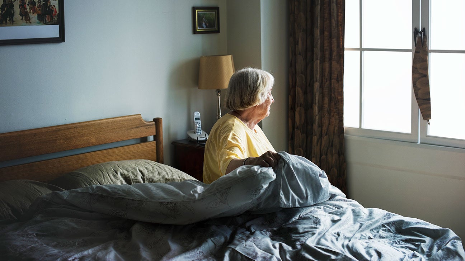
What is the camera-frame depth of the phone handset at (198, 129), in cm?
349.4
